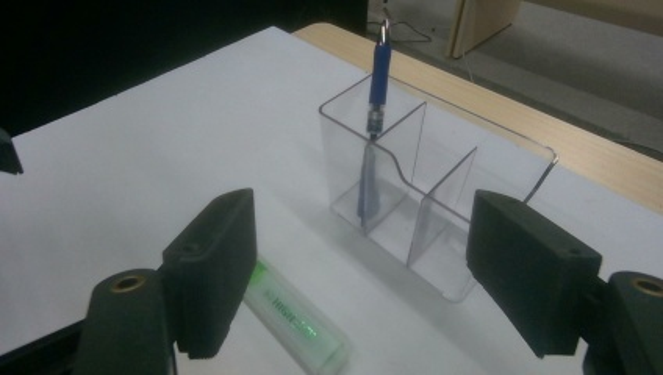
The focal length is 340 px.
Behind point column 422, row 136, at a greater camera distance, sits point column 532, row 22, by 67 in.
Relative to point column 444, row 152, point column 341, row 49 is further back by 11 in.
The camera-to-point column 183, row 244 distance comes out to 3 in.
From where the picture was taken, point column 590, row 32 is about 72 in away.
